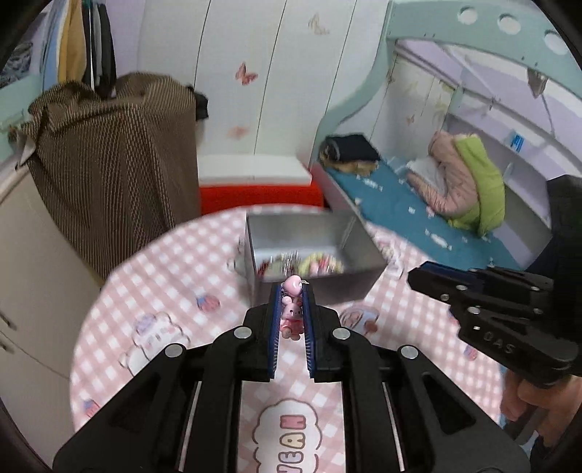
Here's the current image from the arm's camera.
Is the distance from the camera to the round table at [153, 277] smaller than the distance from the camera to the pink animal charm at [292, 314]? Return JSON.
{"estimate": false}
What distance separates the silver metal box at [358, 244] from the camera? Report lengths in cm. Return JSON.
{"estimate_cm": 28.1}
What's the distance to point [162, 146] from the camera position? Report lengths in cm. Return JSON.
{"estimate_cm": 50.5}
